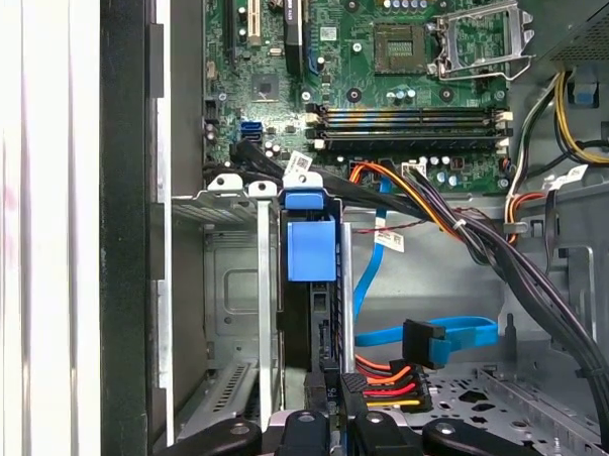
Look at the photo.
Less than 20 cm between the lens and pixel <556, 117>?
No

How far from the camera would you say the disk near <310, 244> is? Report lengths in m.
0.176 m

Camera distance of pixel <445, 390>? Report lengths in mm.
293 mm

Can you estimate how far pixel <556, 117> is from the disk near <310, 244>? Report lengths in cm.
24.7 cm

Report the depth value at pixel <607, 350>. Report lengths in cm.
17.7 cm

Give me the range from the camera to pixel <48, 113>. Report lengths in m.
0.344 m

